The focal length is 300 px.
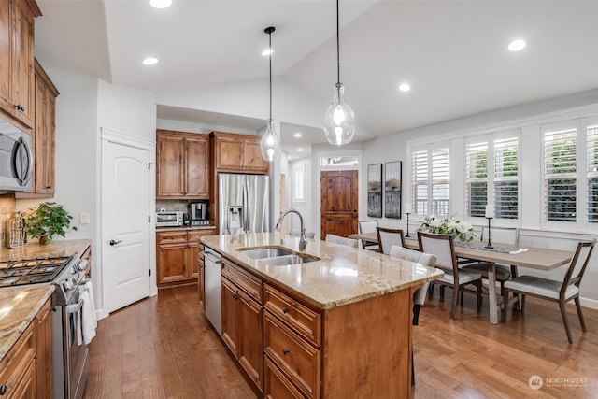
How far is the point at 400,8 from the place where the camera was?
3242 mm

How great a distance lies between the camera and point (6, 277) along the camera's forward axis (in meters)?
1.68

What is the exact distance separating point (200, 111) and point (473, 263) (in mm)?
4440

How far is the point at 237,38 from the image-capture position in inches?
118

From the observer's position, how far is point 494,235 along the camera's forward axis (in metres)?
4.11

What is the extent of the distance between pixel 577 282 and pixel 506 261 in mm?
779

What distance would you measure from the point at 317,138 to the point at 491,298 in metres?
4.34

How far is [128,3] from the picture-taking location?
6.93ft

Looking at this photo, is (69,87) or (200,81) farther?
(200,81)

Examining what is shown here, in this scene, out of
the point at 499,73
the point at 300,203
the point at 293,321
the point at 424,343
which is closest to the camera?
the point at 293,321

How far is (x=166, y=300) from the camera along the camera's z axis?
3975 mm

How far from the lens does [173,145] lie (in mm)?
4684

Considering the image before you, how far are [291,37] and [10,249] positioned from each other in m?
3.36

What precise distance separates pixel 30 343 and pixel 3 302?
25 centimetres

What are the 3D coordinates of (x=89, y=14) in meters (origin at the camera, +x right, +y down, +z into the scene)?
(-1.55, -1.36, 2.21)

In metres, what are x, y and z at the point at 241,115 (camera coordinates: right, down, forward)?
(-0.91, -1.34, 4.77)

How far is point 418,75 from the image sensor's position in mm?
4195

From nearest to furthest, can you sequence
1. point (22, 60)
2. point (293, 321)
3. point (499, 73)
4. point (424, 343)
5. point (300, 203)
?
point (293, 321) → point (22, 60) → point (424, 343) → point (499, 73) → point (300, 203)

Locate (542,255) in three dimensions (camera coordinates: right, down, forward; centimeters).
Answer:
(257, 59, 317)

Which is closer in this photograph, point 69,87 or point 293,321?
point 293,321

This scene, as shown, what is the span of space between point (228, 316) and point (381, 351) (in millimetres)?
1384

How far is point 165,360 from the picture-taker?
2508 mm
